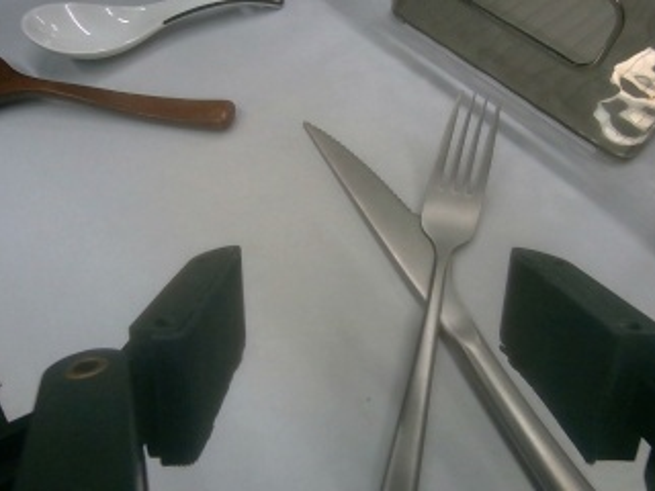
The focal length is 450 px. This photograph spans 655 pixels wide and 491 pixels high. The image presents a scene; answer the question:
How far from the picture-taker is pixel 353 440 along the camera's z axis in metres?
0.152

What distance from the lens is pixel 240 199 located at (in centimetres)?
19.8

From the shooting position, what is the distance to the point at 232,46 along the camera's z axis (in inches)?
9.56

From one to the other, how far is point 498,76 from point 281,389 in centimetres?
17.7

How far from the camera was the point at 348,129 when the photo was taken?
0.699ft

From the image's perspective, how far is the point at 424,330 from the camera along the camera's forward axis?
16.5 cm

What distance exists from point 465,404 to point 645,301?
8.3cm

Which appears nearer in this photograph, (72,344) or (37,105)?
(72,344)

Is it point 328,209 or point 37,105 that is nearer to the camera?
point 328,209

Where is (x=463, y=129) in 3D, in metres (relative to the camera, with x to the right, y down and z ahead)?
(0.061, -0.052, 0.199)

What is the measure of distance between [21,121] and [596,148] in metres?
0.278

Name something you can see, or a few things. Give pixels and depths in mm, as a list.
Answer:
- crossed fork (447, 219): 186 mm
- tabletop (105, 224): 195 mm

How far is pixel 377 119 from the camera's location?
0.705 feet

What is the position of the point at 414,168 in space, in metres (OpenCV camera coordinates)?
(0.040, -0.035, 0.201)

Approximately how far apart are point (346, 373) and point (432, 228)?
2.71 inches

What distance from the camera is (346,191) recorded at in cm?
19.7

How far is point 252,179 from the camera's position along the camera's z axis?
0.202m

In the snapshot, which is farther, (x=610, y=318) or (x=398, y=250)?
(x=398, y=250)
